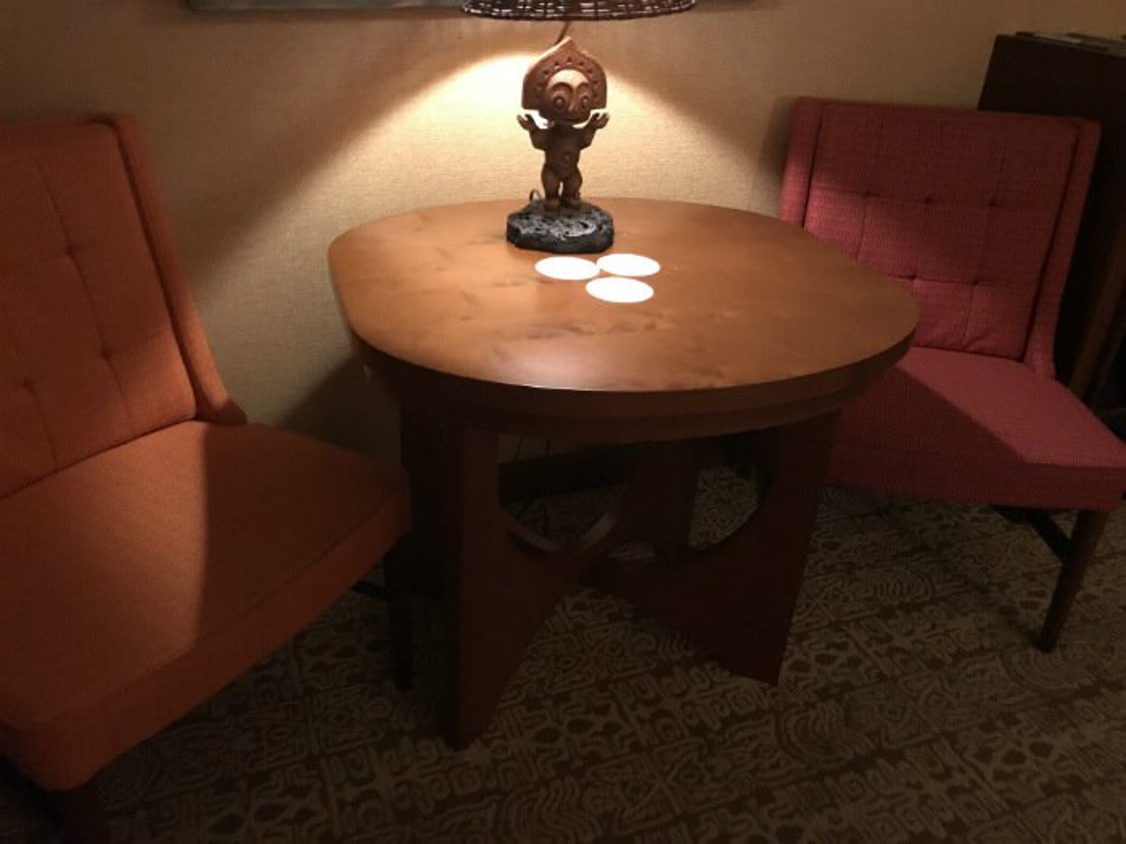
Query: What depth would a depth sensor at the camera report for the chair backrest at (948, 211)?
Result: ~2.50 meters
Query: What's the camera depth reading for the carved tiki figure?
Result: ~2.03 meters
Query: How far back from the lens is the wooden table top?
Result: ~1.78 meters
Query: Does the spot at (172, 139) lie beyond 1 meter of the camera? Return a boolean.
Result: true
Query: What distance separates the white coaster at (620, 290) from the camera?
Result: ~1.97 meters
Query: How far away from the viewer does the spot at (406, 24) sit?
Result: ~2.22 meters
